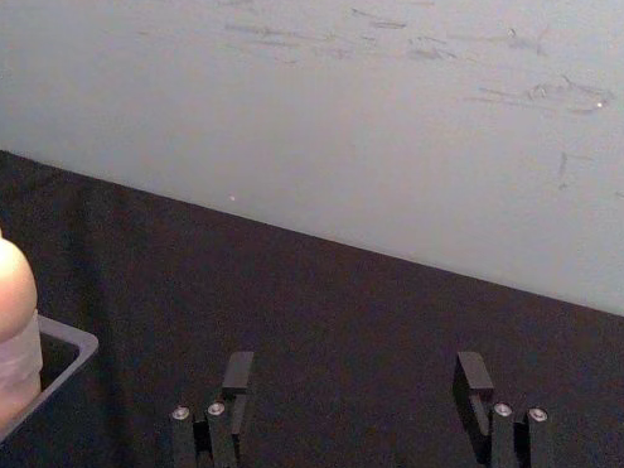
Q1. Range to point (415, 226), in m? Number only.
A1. 0.40

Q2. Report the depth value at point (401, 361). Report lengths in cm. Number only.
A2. 31

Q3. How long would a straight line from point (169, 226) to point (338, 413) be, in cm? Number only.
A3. 22

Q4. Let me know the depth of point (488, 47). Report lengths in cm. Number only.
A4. 32

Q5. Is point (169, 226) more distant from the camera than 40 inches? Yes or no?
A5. No

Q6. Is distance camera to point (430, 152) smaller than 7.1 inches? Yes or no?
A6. No

